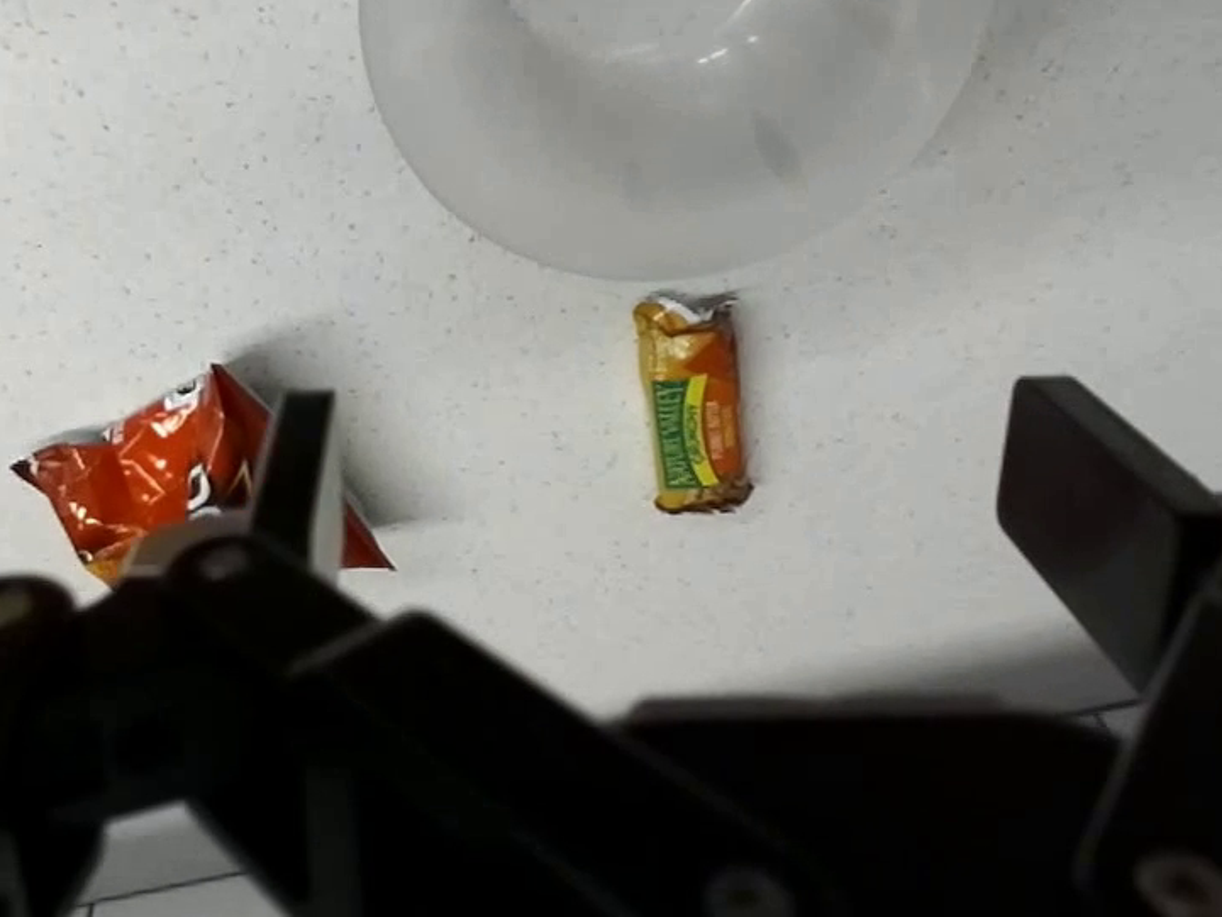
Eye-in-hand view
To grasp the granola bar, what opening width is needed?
A gripper closing on the granola bar needs an opening of about 4.1 centimetres.
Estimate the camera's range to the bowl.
In camera coordinates, the bowl has a depth of 45.6 centimetres.
